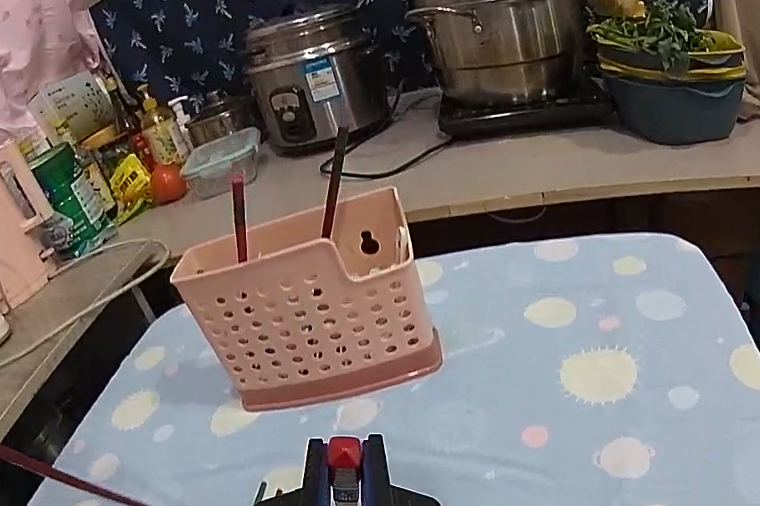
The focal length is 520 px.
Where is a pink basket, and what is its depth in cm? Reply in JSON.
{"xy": [309, 322], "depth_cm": 40.1}
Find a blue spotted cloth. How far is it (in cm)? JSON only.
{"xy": [174, 28], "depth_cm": 106.9}
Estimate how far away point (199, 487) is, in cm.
40.4
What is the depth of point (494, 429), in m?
0.358
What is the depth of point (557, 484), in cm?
30.4
